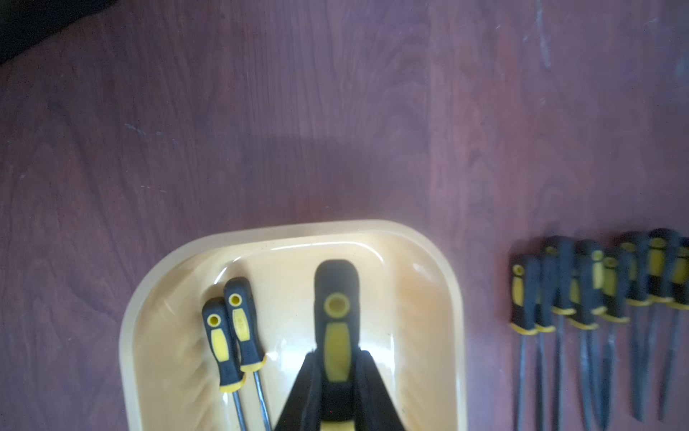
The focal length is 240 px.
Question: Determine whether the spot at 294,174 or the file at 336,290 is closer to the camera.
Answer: the file at 336,290

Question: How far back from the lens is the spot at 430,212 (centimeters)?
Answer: That's 19.0 centimeters.

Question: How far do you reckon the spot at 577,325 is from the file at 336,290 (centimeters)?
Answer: About 24.5 centimeters, straight-line.

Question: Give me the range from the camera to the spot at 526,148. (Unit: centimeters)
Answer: The depth is 19.8 centimeters.

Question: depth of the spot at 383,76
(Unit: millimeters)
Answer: Roughly 178 millimeters from the viewpoint.

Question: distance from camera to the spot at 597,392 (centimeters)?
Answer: Approximately 22.2 centimeters.

